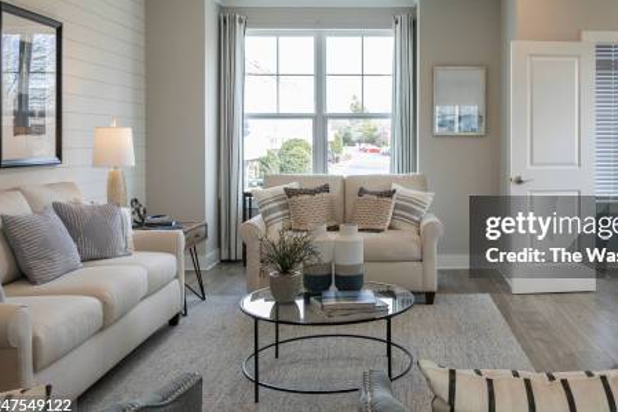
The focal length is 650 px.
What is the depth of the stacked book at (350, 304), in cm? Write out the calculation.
Edge pixels: (315, 304), (386, 302)
True span ≈ 35.6 cm
Apparent span = √((386 − 315)² + (304 − 302)²) = 71 px
Depth = focal length × true span / apparent span = 650 × 35.6 / 71 = 325.9 cm
